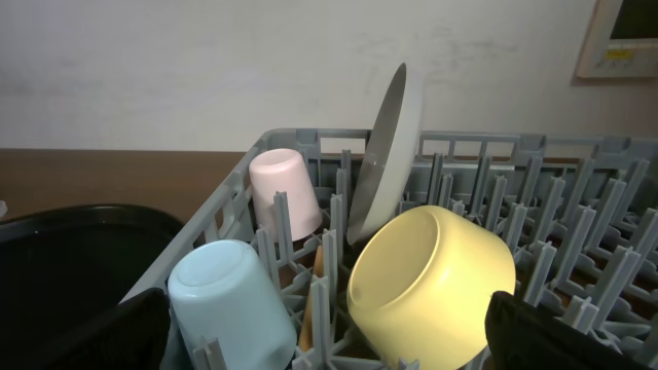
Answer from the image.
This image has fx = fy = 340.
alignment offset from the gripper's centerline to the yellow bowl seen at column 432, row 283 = Right: 2.3 inches and down: 2.1 inches
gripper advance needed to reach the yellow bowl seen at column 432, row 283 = 2.8 inches
